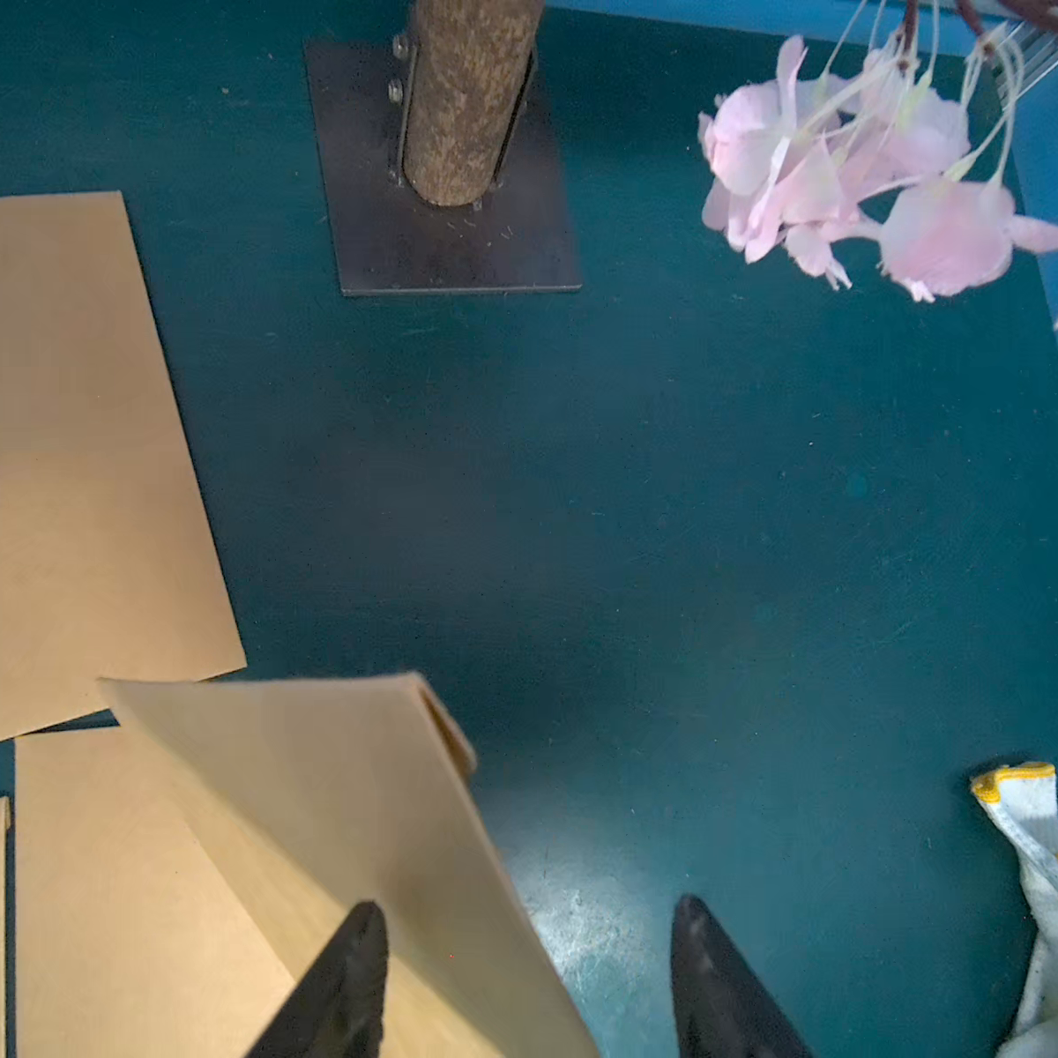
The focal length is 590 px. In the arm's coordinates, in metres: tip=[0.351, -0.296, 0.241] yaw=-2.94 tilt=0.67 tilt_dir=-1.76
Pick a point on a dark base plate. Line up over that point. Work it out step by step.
Dark base plate: at (452, 247)
Where the gripper would land: (527, 911)
Error right in the image ≈ 0.021 m (measured in the arm's xy plane; from this camera angle, the point appears left of the landing spot)
Error up in the image ≈ 0.261 m
Image right, in the arm's axes = (cos(yaw), sin(yaw)) = (cos(-2.94), sin(-2.94)) = (-0.980, -0.200)
Image up, in the arm's axes = (-sin(yaw), cos(yaw)) = (0.200, -0.980)
Move = error right × image right + error up × image up = 0.021 × (-0.980, -0.200) + 0.261 × (0.200, -0.980) = (0.032, -0.260) m
New position = tip + move = (0.351, -0.296) + (0.032, -0.260) = (0.383, -0.556) m
Distance to move = √(0.032² + (-0.260)²) = 0.262 m
Lined up to begin with (within 0.02 m)? 0.262 ≥ 0.02, so no
